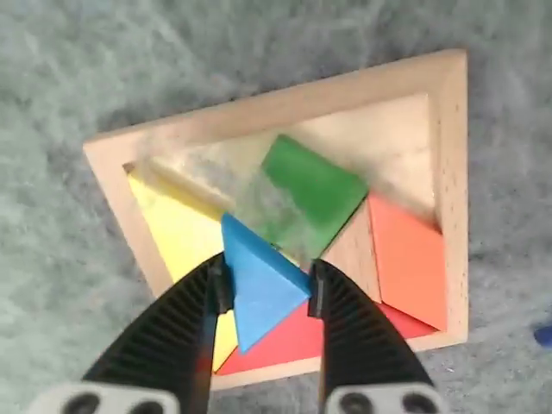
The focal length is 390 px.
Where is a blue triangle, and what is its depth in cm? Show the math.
Location: (271, 286)
Endpoints: (234, 283), (302, 272)
Size in the image = sqrt((302 - 234)^2 + (283 - 272)^2) = 69 px
Actual size ≈ 2.1 cm
Distance = focal length * actual size / size in the image = 390 * 2.1 / 69 = 11.9 cm
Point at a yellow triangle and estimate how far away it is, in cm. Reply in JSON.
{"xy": [185, 226], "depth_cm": 14.5}
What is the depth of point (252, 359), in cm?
17.6
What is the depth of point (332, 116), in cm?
12.9
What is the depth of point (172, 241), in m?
0.149
